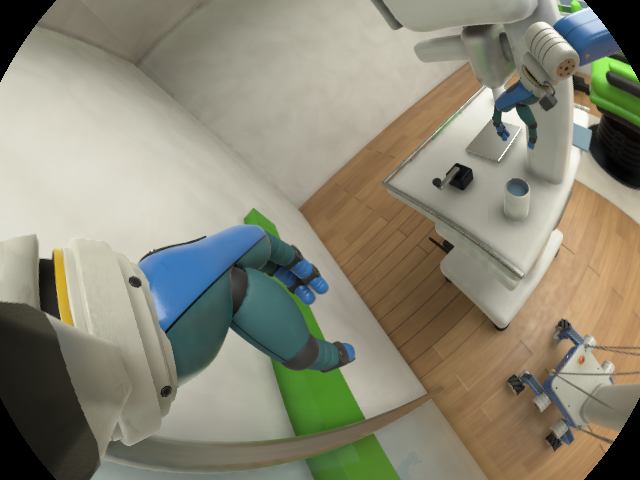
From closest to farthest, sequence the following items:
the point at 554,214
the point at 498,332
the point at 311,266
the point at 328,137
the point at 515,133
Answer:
1. the point at 311,266
2. the point at 554,214
3. the point at 515,133
4. the point at 498,332
5. the point at 328,137

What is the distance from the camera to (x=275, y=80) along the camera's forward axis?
78.30 inches

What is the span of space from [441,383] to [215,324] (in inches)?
54.92

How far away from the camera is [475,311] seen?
1024 mm

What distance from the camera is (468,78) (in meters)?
2.203

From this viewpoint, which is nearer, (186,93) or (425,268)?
(425,268)

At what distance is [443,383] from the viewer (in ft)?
2.987

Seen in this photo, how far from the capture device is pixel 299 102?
2235mm

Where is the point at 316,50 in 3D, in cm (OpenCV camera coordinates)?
(-4.3, -231.7, 190.8)

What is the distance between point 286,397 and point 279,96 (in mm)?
2709

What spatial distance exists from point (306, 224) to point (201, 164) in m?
1.569

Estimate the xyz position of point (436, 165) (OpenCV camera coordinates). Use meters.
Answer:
(0.423, -0.271, 0.670)

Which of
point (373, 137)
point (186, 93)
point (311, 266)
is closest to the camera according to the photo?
point (311, 266)

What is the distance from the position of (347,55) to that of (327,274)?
8.905 ft

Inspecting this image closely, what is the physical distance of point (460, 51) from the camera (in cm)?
32.9

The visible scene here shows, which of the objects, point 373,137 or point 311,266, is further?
point 373,137

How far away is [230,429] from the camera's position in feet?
0.608

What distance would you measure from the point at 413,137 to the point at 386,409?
8.857 ft

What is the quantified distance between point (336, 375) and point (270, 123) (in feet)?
8.499

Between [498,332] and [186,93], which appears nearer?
[498,332]

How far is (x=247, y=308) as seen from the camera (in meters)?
0.077

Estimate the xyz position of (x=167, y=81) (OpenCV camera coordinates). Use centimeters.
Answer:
(-170.9, -177.6, 150.2)

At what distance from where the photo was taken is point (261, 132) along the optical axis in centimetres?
228.1
